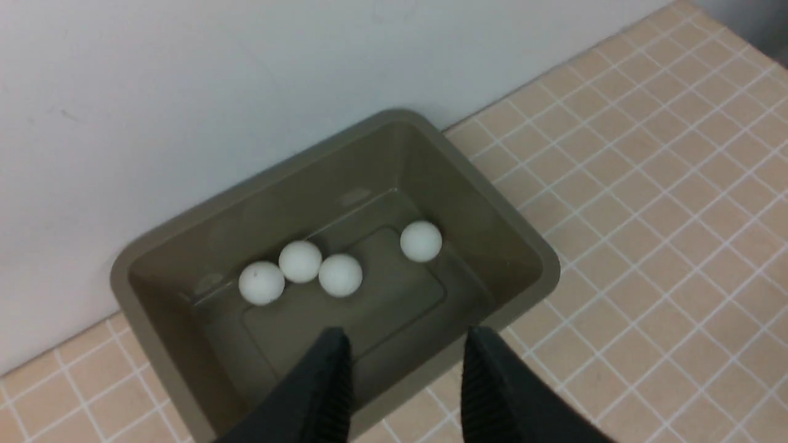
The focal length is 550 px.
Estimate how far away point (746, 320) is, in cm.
52.9
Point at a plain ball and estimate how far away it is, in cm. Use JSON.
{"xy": [261, 280], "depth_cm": 49.4}
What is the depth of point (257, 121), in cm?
43.6
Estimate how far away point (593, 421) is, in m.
0.479
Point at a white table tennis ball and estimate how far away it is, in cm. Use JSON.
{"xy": [340, 277], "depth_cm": 49.6}
